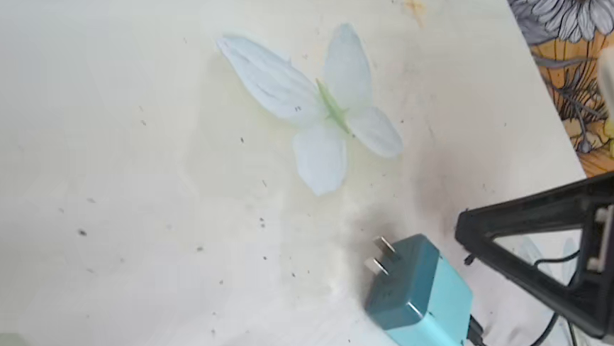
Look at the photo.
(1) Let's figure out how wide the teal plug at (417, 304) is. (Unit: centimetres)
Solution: 5.5 centimetres
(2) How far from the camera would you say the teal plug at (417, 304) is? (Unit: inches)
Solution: 8.4 inches
